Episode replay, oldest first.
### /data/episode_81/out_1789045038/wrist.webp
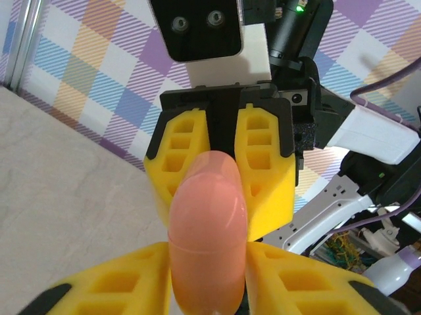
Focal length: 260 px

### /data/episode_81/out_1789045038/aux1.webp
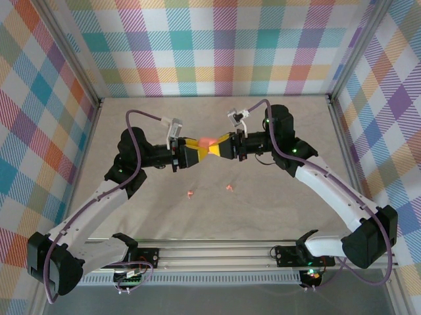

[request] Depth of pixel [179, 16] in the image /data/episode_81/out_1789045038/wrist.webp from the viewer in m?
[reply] 0.125m.
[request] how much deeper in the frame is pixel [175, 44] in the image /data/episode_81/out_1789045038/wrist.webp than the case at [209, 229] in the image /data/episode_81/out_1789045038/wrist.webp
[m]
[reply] 0.073m.
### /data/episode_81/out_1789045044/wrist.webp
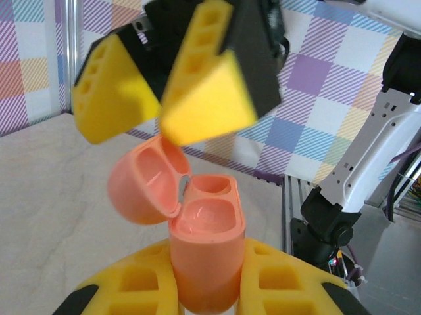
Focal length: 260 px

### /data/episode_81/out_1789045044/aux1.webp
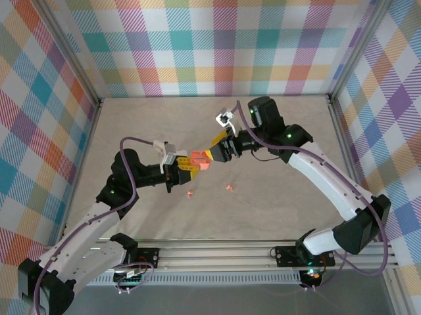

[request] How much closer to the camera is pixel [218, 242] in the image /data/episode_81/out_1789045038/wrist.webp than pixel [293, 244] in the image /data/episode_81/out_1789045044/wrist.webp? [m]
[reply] 0.464m.
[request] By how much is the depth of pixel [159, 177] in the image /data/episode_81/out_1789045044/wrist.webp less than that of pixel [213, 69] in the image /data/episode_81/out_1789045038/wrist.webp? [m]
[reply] 0.082m.
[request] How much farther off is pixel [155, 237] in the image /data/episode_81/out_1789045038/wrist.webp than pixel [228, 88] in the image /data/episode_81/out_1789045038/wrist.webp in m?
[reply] 0.415m.
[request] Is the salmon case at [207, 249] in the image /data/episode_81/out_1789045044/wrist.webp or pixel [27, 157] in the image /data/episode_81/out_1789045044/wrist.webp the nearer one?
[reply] The salmon case at [207, 249] in the image /data/episode_81/out_1789045044/wrist.webp.
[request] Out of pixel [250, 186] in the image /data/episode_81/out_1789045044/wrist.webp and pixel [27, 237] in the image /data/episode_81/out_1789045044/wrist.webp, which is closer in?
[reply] Pixel [27, 237] in the image /data/episode_81/out_1789045044/wrist.webp.
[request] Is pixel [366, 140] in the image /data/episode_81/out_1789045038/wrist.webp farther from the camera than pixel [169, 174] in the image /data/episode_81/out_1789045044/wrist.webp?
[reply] Yes.
